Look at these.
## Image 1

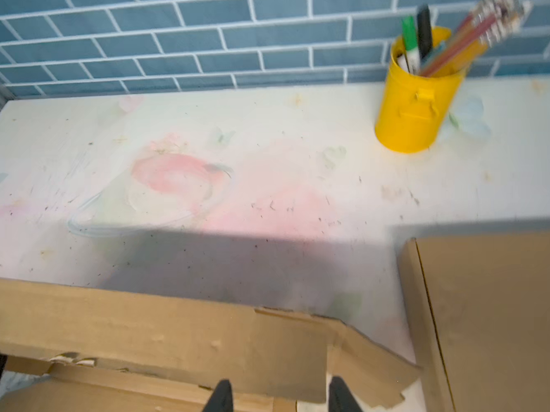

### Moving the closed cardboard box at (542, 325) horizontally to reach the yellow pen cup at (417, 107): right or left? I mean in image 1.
left

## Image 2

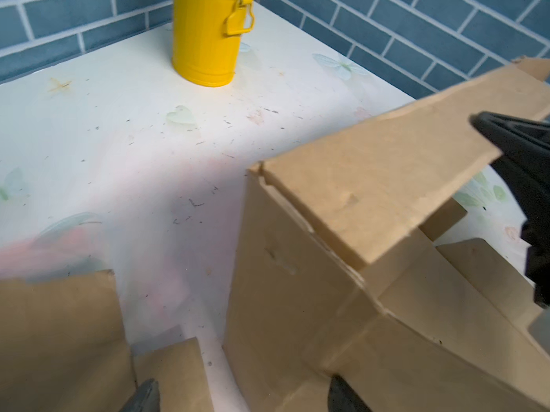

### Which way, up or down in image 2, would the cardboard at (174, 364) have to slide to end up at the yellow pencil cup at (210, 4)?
up

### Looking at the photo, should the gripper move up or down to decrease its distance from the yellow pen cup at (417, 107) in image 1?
up

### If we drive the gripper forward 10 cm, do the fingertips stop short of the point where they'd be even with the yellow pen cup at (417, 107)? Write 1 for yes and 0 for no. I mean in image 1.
1

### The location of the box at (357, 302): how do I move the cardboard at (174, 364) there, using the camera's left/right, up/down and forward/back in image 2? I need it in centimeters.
8.2 cm right, then 6.8 cm up, then 11.4 cm back

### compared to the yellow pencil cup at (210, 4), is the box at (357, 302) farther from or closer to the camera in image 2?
closer

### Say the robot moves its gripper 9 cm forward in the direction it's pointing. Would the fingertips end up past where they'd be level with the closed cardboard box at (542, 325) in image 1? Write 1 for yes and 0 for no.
0

